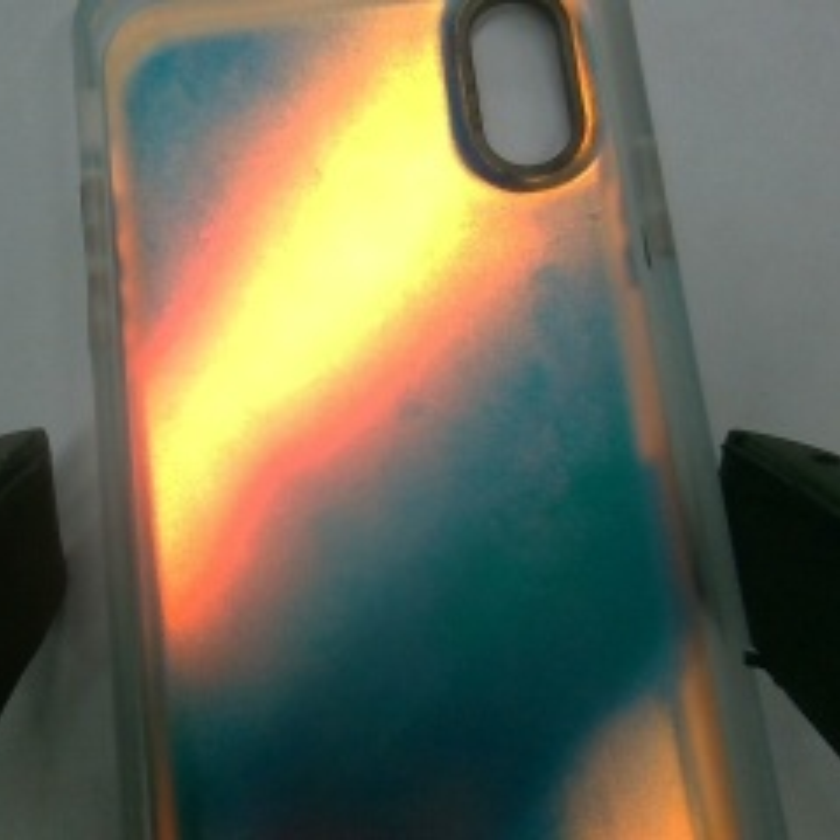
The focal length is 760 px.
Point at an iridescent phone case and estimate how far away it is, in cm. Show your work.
Location: (390, 435)
Edge pixels: (100, 443), (700, 401)
Size in pixels = sqrt((700 - 100)^2 + (443 - 401)^2) = 601 px
True size: about 8.2 cm
Depth = focal length * true size / size in pixels = 760 * 8.2 / 601 = 10.4 cm
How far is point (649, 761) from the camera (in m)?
0.095
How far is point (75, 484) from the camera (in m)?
0.102
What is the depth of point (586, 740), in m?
0.096
